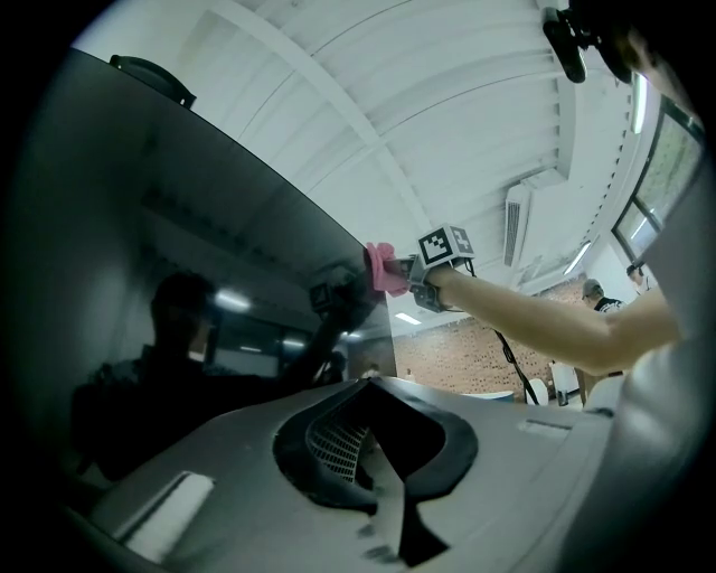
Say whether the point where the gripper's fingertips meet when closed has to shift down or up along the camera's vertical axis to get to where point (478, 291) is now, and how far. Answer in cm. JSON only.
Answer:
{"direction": "up", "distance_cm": 4.7}

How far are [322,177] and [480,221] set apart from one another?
182.1 cm

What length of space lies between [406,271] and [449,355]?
4150 mm

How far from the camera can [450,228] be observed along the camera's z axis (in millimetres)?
247

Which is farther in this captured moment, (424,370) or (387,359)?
(424,370)

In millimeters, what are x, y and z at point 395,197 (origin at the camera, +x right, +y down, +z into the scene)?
(316, -852, 1469)

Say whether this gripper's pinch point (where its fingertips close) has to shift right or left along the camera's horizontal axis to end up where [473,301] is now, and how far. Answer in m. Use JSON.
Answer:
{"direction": "right", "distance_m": 0.168}

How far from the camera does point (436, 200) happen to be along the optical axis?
1.512 m

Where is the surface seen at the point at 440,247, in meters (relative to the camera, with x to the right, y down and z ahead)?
(0.128, -0.065, 0.259)

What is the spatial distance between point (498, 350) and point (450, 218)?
10.313ft

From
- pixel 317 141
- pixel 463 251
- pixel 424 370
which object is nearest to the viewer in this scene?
pixel 463 251

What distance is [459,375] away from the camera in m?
3.268

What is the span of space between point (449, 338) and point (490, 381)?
1.355 meters

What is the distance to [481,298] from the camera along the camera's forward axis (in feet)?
0.758

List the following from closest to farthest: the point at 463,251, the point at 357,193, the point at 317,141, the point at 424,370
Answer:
1. the point at 463,251
2. the point at 317,141
3. the point at 357,193
4. the point at 424,370

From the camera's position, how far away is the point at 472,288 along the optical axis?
0.243 metres

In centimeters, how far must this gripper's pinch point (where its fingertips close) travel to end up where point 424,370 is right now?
447.2

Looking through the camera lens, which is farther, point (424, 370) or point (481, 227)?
point (424, 370)

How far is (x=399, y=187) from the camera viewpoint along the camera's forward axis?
1366mm

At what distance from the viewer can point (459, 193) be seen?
4.647 feet

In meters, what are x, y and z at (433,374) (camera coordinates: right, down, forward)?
(1.715, 2.084, 3.628)

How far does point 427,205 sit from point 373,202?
1.859 ft

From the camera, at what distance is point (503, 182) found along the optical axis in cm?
124.3

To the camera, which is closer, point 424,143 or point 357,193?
point 424,143

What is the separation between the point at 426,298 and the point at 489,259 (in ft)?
9.509

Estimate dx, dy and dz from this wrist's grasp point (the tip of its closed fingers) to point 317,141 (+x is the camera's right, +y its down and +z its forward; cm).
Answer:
(-33.6, -112.7, 88.2)

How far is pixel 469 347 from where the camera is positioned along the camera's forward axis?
133.28 inches
